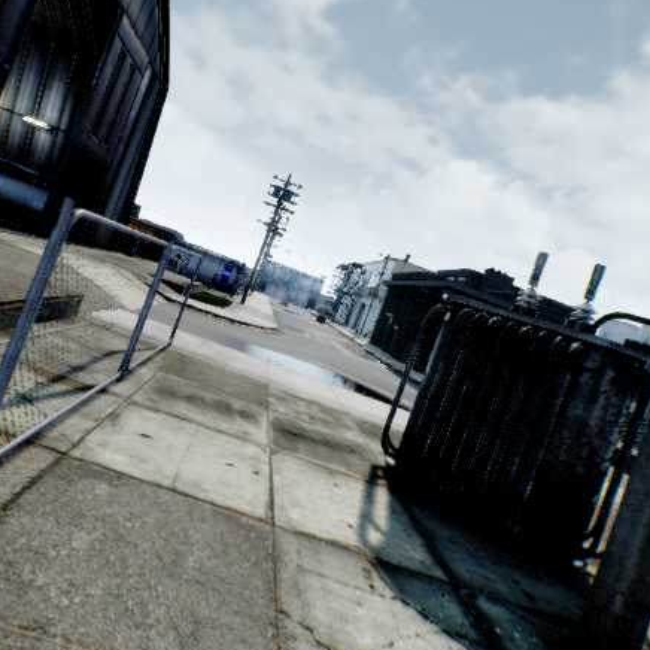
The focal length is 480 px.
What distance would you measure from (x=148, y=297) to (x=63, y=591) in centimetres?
444

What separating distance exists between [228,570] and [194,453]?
6.57 ft

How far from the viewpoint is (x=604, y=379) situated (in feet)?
21.2

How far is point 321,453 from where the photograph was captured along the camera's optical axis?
7.43 meters

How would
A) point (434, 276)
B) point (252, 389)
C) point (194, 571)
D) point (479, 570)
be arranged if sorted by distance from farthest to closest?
point (434, 276), point (252, 389), point (479, 570), point (194, 571)

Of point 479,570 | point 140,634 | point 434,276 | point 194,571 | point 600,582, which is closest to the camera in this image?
point 140,634

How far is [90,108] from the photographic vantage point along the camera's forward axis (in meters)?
19.4

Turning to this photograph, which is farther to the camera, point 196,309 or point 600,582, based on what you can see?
point 196,309

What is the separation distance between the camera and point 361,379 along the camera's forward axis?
1940 centimetres

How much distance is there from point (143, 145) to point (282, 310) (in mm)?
25459

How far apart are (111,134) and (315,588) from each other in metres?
24.3

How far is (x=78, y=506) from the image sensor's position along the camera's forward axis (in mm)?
3771

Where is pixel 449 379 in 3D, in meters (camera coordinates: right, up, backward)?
(1.83, -0.77, -7.36)

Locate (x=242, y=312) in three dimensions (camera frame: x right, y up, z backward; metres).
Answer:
(-4.82, 0.83, -27.17)

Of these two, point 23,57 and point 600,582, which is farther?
point 23,57

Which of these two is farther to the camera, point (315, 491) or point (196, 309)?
point (196, 309)

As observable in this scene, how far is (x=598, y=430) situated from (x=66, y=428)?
6.34 meters

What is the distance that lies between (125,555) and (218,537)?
34.2 inches

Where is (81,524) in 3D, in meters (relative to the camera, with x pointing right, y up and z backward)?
(-1.81, -1.45, -3.58)

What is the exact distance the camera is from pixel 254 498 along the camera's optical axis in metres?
5.10

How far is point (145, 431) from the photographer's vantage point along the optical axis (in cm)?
565

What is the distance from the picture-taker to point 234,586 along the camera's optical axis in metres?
3.63

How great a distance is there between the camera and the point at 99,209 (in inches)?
989
